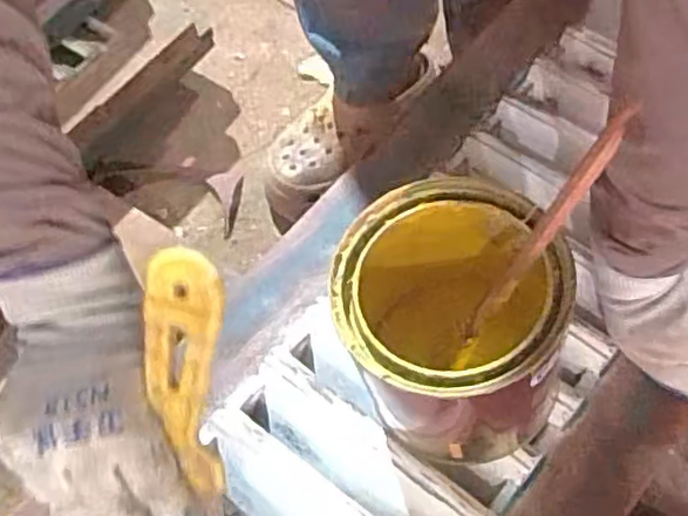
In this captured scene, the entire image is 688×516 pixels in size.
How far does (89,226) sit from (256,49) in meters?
0.713

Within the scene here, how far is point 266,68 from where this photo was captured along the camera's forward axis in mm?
1027

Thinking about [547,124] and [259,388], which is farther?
[547,124]

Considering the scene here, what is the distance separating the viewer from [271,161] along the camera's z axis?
0.887 m

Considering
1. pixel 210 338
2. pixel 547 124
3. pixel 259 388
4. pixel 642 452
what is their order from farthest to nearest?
1. pixel 547 124
2. pixel 259 388
3. pixel 642 452
4. pixel 210 338

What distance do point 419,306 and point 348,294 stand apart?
100 millimetres

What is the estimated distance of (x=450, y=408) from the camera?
36.4 cm

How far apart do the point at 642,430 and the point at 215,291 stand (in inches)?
9.86

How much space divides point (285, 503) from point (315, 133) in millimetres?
541

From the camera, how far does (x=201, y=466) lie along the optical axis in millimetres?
381

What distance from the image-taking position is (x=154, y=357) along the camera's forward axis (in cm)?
36.5

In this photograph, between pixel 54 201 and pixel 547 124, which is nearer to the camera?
pixel 54 201

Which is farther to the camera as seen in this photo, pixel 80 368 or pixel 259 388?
pixel 259 388

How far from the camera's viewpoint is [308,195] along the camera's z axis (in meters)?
0.862

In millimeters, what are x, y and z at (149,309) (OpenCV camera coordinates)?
(-88, 25, 361)

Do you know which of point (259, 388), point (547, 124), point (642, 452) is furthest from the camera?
point (547, 124)

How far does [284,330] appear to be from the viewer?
0.476 meters

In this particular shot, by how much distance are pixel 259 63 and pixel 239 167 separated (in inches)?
6.20

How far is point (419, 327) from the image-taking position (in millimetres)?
438

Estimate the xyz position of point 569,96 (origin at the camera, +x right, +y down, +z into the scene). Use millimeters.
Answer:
(165, -118, 525)

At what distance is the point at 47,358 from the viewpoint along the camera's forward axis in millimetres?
379

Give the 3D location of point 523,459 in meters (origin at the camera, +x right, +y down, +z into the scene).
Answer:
(0.101, 0.113, 0.396)

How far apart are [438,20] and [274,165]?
265mm
